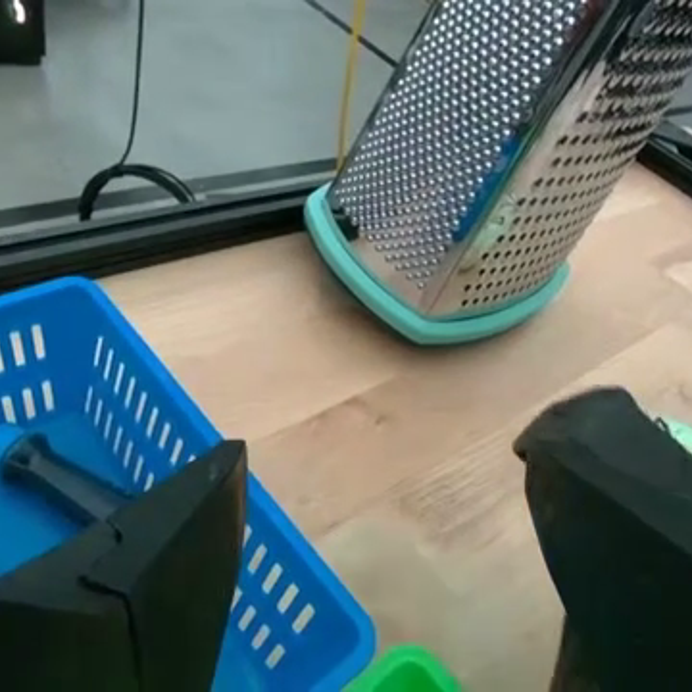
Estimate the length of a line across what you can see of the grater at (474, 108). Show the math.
True size ≈ 11.5 cm
Opposite edges: (400, 63), (607, 191)
Apparent size = √((607 - 400)² + (191 - 63)²) = 243 px
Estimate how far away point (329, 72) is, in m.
2.705
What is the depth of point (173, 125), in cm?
207.2
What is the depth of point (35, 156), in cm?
176.8
